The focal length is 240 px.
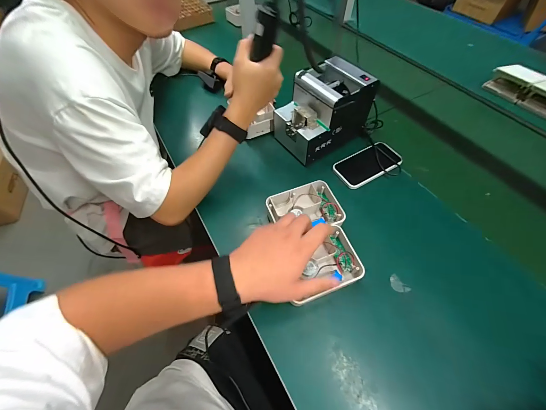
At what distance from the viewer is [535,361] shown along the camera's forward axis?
13.19 inches

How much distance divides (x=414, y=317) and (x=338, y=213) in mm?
226

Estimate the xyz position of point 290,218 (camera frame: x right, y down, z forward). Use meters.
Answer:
(0.028, 0.021, 0.378)

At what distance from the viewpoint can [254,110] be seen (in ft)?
1.489

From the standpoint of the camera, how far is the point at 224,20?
1.079 meters

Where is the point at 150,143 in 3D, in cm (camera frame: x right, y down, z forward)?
(-22.0, -11.0, 43.2)

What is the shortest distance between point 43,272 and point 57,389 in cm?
147.2

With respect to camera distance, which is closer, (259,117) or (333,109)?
(333,109)

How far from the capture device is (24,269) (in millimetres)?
1270

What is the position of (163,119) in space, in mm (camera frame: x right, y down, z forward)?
(-327, -257, 721)

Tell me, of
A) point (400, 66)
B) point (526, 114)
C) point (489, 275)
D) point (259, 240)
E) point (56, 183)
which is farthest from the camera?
point (400, 66)

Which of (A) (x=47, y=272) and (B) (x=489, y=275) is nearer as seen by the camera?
(B) (x=489, y=275)

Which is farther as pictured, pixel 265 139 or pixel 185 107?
pixel 185 107

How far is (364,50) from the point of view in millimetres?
1152

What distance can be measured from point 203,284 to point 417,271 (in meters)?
0.390

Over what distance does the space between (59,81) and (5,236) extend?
1648 millimetres

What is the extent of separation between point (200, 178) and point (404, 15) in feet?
4.047

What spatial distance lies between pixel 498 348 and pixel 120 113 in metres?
0.673

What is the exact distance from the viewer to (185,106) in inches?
28.73

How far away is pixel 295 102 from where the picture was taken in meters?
0.548

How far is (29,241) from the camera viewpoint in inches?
51.25

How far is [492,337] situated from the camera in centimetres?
36.7

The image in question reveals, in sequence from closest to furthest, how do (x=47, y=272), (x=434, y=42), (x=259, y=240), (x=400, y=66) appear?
(x=259, y=240), (x=434, y=42), (x=400, y=66), (x=47, y=272)
